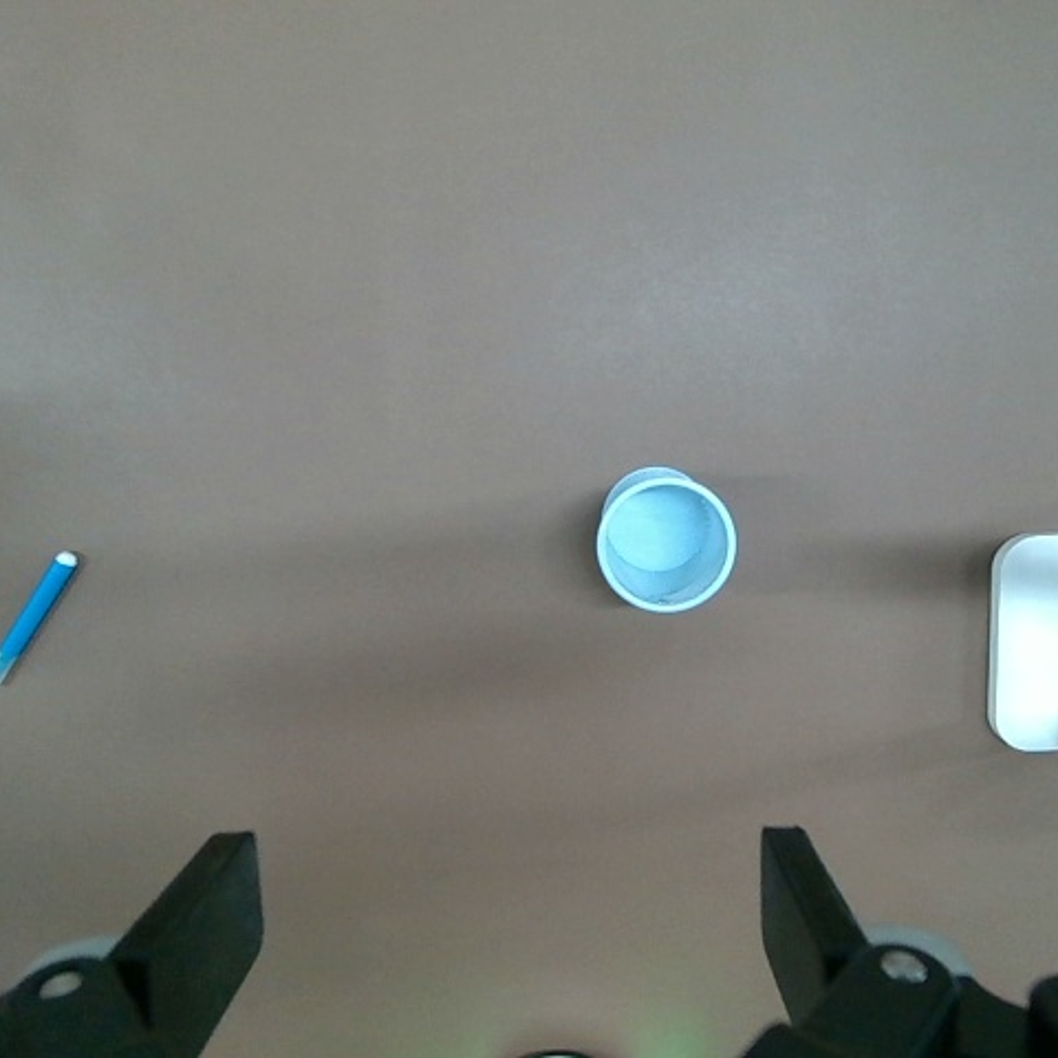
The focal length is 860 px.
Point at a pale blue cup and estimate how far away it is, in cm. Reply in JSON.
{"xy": [666, 541], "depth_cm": 64.1}
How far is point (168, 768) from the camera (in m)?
0.70
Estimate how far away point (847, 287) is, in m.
0.62
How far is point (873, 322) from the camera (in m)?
0.62
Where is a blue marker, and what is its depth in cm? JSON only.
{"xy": [45, 596], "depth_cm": 67.3}
